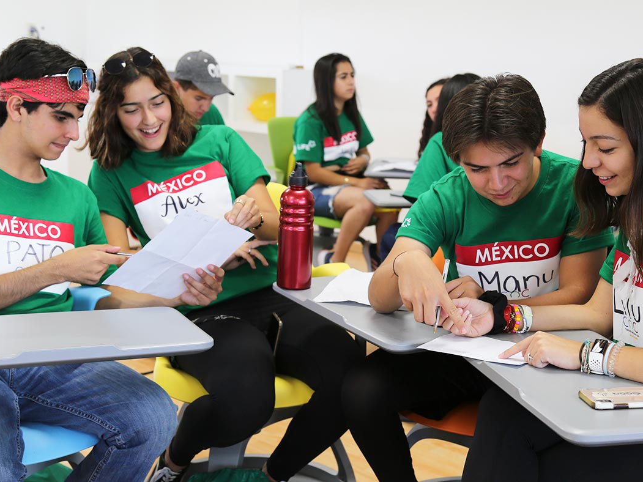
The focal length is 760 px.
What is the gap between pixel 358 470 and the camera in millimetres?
2355

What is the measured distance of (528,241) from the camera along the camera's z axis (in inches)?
67.5

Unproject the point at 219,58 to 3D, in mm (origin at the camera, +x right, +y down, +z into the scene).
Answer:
(-844, -1521, 6348)

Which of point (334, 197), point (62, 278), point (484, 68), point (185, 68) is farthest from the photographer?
point (484, 68)

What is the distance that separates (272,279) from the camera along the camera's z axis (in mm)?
2148

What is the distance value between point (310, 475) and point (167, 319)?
960 mm

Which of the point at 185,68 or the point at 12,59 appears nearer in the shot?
the point at 12,59

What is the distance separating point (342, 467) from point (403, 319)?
743mm

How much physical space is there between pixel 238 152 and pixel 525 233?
90 centimetres

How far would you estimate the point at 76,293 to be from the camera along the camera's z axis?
1.88m

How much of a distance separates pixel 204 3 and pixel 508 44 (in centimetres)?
288

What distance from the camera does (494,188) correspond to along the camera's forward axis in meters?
1.62

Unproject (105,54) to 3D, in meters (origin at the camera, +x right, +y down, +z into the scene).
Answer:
(-1.89, -1.64, 6.73)

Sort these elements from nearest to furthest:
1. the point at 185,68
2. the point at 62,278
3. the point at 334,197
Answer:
the point at 62,278, the point at 185,68, the point at 334,197

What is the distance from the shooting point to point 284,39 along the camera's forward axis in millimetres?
5919

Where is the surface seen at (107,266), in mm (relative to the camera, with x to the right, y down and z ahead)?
(-477, 58, 1710)

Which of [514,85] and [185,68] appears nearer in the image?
[514,85]

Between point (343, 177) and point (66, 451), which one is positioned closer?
point (66, 451)

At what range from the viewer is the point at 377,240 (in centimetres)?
424

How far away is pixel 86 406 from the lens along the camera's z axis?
5.34 feet

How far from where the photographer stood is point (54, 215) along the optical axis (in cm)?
184

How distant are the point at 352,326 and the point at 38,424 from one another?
27.8 inches

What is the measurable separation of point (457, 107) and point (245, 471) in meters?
1.03
